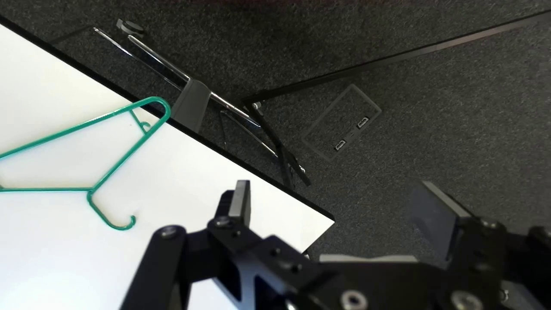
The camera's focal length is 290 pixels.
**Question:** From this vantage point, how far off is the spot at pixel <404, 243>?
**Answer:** roughly 177 cm

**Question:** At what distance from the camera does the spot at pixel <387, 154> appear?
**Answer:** roughly 146 cm

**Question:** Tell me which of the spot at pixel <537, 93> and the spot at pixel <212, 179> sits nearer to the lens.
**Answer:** the spot at pixel <212, 179>

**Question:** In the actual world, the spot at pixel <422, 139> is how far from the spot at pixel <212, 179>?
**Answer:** roughly 122 cm

